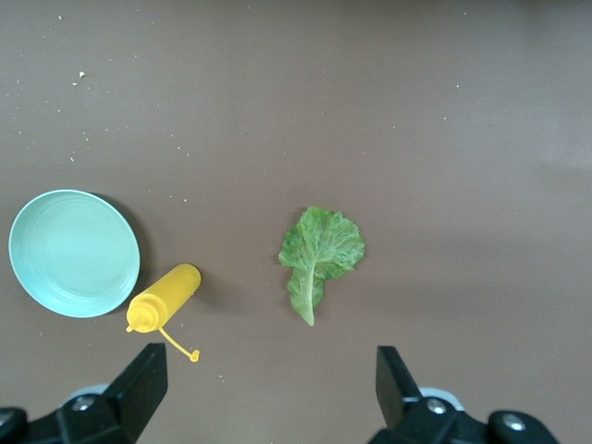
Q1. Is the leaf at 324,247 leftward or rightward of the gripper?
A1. right

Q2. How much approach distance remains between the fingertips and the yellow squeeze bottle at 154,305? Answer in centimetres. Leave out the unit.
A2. 24.2

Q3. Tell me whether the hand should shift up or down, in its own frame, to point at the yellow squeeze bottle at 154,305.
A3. down

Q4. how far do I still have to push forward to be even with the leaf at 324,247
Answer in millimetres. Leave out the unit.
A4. 359

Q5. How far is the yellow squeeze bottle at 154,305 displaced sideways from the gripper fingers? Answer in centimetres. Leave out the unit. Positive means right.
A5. -15.2

